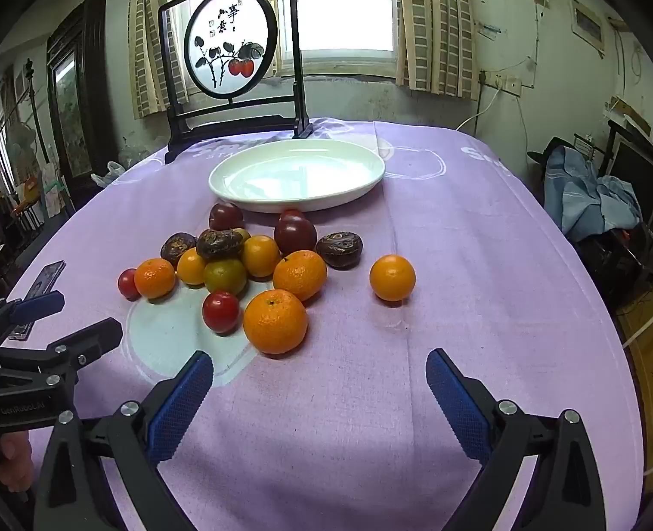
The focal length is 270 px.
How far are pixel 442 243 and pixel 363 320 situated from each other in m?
0.133

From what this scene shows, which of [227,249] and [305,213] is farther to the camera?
[305,213]

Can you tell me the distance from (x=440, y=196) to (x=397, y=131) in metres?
0.311

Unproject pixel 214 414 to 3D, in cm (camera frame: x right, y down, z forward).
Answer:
(-7.5, 9.9, 14.6)

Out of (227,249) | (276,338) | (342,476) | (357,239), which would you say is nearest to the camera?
(342,476)

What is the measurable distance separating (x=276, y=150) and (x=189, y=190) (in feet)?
0.563

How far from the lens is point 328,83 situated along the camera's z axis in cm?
97.5

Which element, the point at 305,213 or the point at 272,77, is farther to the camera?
the point at 272,77

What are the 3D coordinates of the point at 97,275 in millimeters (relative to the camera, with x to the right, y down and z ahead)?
(-300, 9, 253)

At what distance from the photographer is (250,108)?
3.556ft

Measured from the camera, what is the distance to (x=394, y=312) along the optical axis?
208 millimetres

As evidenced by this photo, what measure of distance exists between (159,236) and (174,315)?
153mm

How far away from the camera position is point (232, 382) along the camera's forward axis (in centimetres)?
16.5

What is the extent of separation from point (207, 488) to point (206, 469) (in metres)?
0.013

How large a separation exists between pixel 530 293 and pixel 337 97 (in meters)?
1.134

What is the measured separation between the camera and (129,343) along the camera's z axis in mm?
183

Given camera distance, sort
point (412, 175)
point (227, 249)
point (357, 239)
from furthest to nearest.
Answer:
point (412, 175) → point (357, 239) → point (227, 249)

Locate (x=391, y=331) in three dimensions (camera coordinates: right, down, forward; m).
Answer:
(0.050, 0.050, 0.194)

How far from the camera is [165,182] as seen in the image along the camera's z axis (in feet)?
1.436

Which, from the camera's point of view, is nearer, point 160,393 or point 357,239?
point 160,393

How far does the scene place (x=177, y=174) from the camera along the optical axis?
45.5cm

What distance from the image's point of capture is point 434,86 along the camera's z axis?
75.5 centimetres

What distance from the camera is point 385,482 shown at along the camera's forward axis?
4.39 inches
